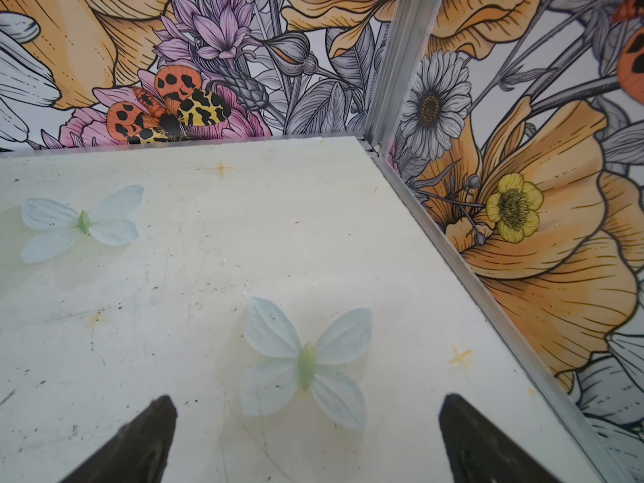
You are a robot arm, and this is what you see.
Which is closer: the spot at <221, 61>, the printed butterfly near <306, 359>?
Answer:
It's the printed butterfly near <306, 359>.
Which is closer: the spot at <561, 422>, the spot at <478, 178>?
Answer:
It's the spot at <561, 422>.
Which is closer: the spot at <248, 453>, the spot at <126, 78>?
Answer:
It's the spot at <248, 453>.
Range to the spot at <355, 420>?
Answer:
Estimated at 7.0 inches.
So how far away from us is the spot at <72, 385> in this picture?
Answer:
Roughly 6.5 inches from the viewpoint.
